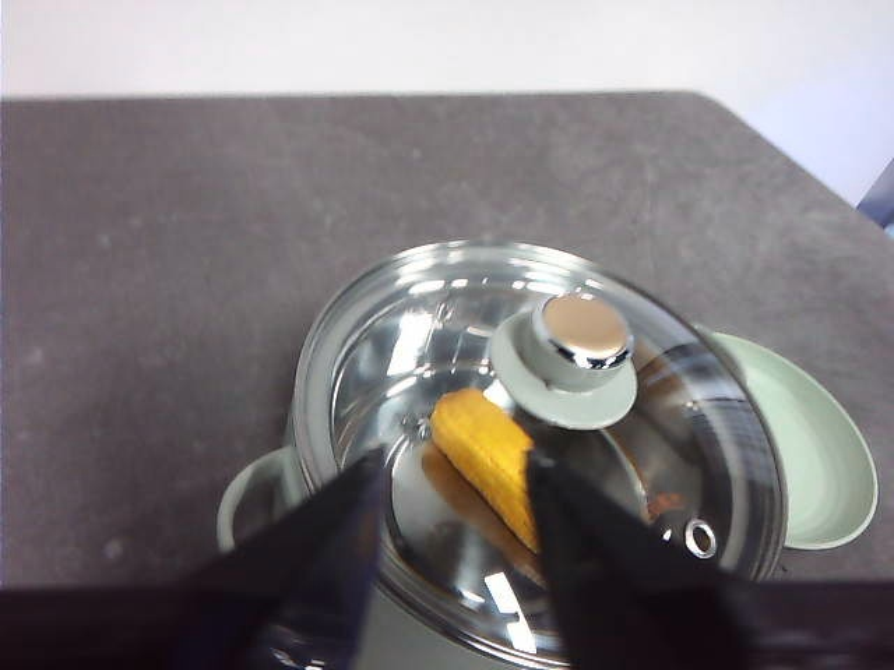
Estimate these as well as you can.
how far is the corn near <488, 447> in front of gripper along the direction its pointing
19.0 centimetres along the approach axis.
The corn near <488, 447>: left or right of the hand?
Right, I think.
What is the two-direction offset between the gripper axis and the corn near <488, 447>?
The gripper should go 1.7 centimetres to the right and 10.8 centimetres down.
